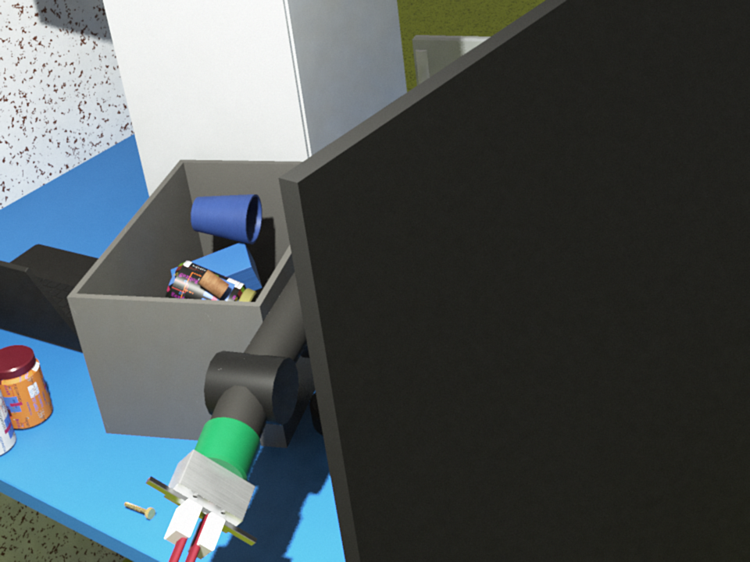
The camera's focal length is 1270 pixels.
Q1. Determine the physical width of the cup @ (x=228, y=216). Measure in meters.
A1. Somewhere near 0.06 metres.

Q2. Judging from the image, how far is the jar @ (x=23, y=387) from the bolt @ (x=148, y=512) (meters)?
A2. The distance is about 0.29 metres.

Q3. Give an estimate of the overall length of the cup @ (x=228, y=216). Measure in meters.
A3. It measures roughly 0.10 metres.

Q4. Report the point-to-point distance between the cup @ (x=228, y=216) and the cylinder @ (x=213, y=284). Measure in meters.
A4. Close to 0.14 metres.

